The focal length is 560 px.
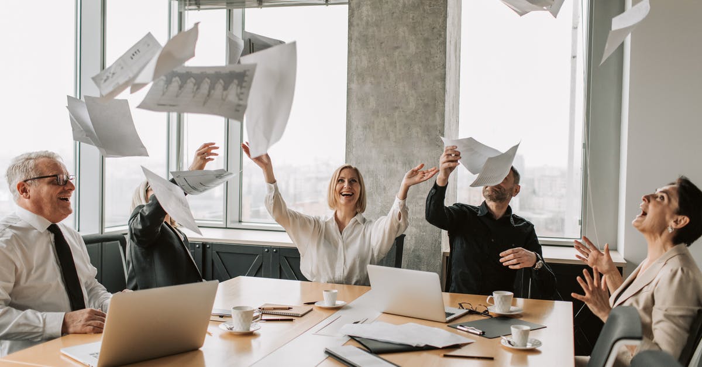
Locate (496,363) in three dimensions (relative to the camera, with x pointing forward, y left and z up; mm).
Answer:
(1716, -444, -548)

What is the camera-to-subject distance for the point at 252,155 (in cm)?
115

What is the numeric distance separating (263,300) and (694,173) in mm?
2744

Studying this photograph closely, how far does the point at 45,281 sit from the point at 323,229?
1.43 m

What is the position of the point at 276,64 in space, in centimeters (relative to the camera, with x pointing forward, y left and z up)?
(105, 14, 22)

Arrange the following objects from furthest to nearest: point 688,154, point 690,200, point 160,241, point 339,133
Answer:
point 339,133 → point 688,154 → point 160,241 → point 690,200

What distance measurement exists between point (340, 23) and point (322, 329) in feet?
10.6

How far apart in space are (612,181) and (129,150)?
358cm

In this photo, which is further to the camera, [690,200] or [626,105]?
[626,105]

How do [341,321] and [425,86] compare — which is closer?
[341,321]

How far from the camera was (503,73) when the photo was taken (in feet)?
14.0

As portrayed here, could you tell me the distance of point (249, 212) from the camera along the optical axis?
4.95 m

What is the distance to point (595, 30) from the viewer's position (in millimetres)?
4051

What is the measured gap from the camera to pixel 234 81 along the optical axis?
1032 millimetres

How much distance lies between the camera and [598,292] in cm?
230

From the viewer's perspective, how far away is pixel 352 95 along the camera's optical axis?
392 centimetres

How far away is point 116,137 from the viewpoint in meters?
1.35

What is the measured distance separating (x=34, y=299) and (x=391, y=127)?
2.38 metres

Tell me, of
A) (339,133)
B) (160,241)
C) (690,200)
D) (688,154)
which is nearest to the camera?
(690,200)

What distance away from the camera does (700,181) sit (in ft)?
11.4

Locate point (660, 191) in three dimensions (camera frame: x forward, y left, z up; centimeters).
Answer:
(221, -121, -3)

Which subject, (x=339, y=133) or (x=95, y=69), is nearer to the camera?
(x=95, y=69)

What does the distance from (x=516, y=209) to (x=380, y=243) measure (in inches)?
61.9
